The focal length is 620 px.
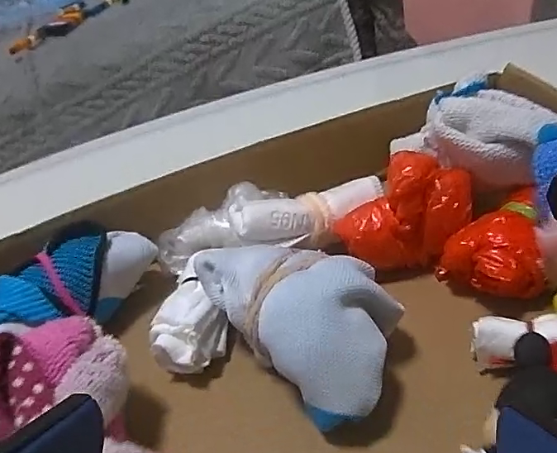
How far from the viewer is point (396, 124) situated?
31.8 centimetres

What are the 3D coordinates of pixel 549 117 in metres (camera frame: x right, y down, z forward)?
(0.114, -0.047, 0.241)

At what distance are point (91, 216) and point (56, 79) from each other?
2.682 feet

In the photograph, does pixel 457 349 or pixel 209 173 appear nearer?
pixel 457 349

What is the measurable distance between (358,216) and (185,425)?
0.363 ft

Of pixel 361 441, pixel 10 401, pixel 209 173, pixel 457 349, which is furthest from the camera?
pixel 209 173

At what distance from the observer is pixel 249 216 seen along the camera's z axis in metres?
0.26

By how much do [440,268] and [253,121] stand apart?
216 millimetres

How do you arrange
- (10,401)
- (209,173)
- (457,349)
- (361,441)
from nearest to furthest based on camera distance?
(10,401)
(361,441)
(457,349)
(209,173)

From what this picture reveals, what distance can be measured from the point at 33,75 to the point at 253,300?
959mm

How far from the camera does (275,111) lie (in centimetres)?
44.1

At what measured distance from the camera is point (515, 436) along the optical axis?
0.12 metres

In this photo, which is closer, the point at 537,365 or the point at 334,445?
the point at 537,365

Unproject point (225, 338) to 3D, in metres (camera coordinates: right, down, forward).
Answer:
(-0.022, 0.045, 0.250)

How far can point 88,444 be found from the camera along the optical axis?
13.1 cm

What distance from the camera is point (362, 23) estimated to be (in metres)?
1.09

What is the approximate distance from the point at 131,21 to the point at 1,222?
0.76 metres

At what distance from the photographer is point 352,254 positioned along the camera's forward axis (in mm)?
261

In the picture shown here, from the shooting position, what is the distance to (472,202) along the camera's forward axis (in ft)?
0.85

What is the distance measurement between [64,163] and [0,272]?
0.18 meters

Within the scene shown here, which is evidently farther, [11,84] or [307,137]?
[11,84]

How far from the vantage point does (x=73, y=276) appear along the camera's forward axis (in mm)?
261

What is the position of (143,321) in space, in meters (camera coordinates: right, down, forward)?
(-0.064, 0.044, 0.285)
